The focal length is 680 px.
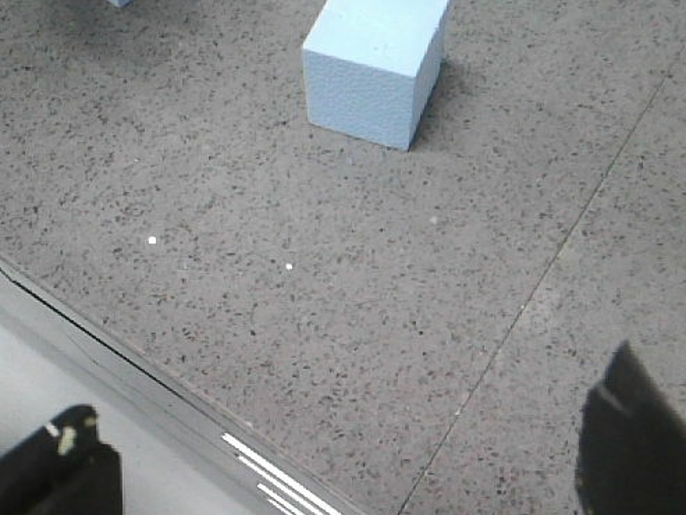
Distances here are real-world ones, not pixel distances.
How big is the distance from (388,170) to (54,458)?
0.298m

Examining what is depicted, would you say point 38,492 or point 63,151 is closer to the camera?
point 38,492

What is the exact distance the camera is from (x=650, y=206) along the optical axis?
36.4 centimetres

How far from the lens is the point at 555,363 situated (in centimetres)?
32.4

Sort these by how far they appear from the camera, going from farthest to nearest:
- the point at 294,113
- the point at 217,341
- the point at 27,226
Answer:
the point at 294,113 > the point at 27,226 > the point at 217,341

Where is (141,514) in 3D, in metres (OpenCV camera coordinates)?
(-0.299, 0.380, 1.015)

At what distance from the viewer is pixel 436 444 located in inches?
12.07

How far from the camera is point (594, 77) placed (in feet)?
1.329

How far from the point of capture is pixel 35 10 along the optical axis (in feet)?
1.418

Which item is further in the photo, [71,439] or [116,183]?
[116,183]

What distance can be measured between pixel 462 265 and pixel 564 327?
5.7 centimetres

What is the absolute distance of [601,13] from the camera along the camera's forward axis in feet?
1.407

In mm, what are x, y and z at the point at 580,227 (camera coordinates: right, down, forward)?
(123, -15, 358)

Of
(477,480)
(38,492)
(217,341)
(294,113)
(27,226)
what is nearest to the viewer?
(38,492)

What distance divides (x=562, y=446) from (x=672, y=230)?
131 millimetres

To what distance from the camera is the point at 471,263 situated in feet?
1.143

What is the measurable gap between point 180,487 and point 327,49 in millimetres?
864

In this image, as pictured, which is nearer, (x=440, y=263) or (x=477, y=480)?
(x=477, y=480)

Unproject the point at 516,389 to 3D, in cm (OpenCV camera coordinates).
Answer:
(8.0, 6.1, 31.8)

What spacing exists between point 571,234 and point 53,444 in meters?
0.307

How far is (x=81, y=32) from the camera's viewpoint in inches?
16.66

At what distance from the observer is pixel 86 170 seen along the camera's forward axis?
37.5 cm

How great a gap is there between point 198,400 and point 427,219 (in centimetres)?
14.8
